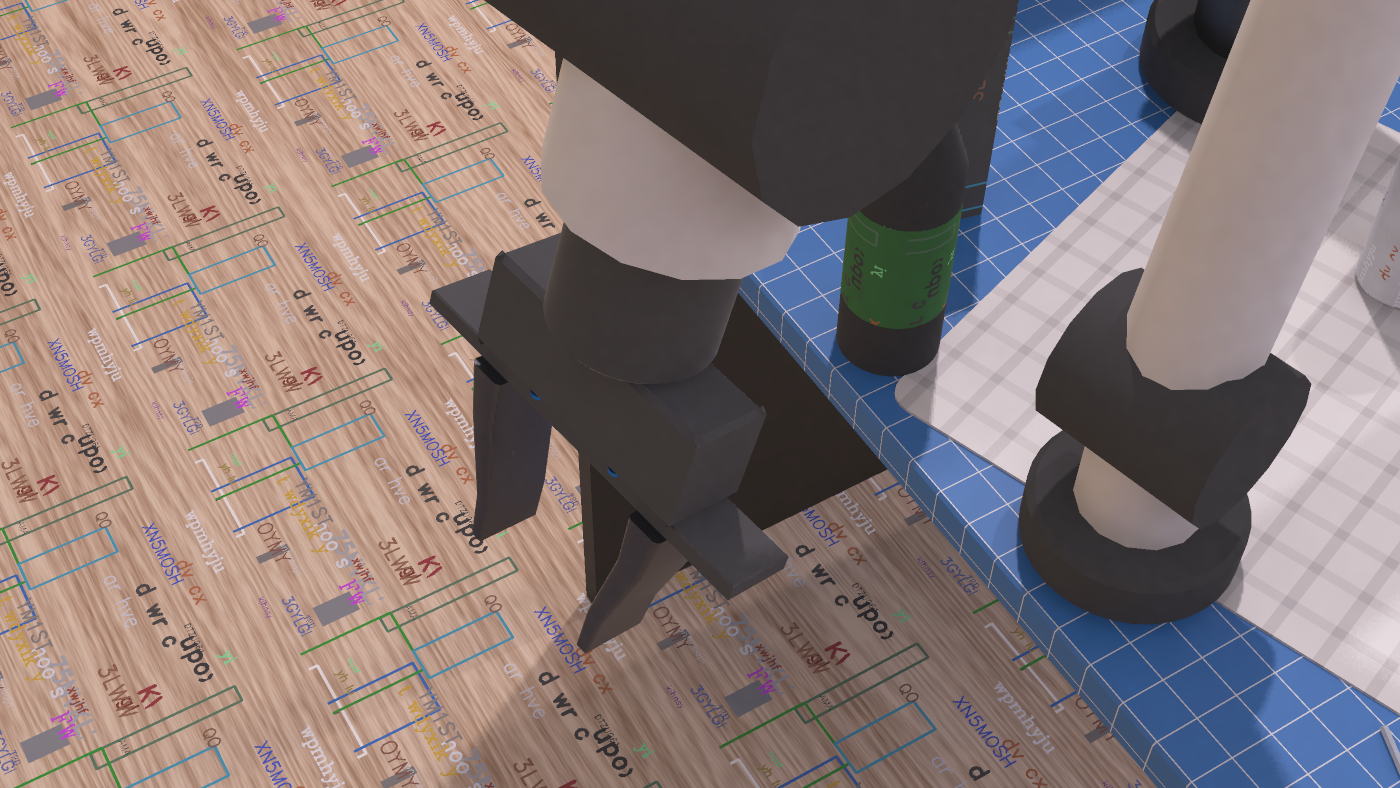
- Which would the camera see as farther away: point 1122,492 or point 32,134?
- Point 32,134
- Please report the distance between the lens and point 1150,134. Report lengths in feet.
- 4.0 feet
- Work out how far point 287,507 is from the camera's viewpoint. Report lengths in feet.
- 5.8 feet
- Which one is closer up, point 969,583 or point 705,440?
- Point 705,440
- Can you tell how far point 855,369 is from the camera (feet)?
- 3.5 feet
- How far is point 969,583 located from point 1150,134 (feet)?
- 2.0 feet
